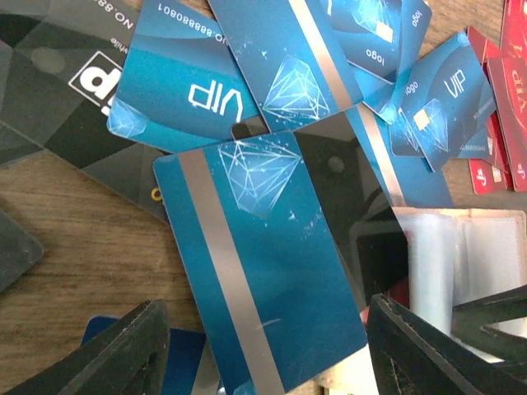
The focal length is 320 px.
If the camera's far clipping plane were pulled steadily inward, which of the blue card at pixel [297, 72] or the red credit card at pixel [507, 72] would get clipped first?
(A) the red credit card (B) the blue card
(A)
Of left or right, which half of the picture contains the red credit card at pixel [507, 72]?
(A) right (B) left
(A)
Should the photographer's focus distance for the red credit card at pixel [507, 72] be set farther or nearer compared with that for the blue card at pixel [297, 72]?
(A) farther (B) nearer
(A)
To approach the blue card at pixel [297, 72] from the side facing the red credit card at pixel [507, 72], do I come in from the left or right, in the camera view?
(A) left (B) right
(B)
